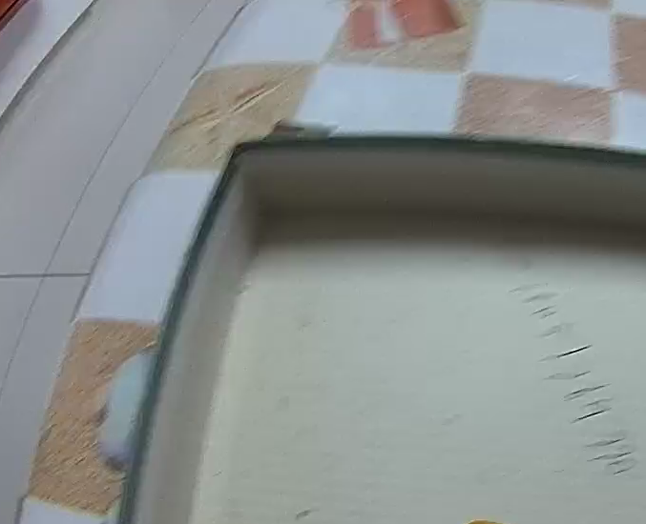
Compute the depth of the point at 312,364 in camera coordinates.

The point at 312,364 sits about 17.5 centimetres away.

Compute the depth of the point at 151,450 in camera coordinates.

The point at 151,450 sits about 14.5 centimetres away.

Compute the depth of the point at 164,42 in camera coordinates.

The point at 164,42 sits about 141.6 centimetres away.

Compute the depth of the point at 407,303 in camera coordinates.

The point at 407,303 sits about 17.8 centimetres away.

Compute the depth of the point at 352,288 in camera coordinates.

The point at 352,288 sits about 18.6 centimetres away.

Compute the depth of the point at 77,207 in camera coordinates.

The point at 77,207 sits about 114.9 centimetres away.

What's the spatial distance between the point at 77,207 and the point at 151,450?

About 112.1 centimetres apart.

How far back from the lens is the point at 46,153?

I'd say 129.5 centimetres.

